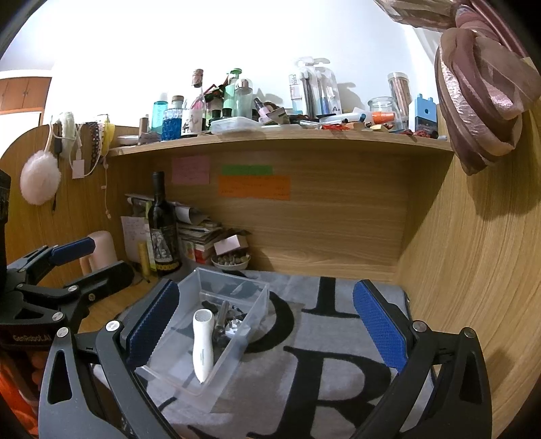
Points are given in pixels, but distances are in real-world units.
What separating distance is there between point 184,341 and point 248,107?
19.33 inches

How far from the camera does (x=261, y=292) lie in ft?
1.17

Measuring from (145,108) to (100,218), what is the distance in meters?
0.47

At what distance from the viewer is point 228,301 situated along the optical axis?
16.07 inches

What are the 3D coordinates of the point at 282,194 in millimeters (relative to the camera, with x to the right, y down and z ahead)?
(47, -77, 545)

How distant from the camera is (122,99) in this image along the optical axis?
648 millimetres

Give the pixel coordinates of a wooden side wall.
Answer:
[473,270]

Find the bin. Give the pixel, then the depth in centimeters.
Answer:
(250, 324), 31.4 centimeters

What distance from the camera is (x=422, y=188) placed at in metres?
0.35

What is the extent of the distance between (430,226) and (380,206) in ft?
0.56

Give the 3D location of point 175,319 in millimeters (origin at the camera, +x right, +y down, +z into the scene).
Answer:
(-175, 188, 353)

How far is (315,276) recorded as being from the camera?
1.870 ft

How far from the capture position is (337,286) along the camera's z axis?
0.48m

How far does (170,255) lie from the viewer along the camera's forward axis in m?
0.48

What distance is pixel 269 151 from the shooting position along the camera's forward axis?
523mm

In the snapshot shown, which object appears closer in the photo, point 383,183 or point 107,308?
point 107,308

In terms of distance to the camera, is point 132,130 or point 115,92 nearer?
point 132,130

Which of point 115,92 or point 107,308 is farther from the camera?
point 115,92

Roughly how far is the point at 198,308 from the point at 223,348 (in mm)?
142
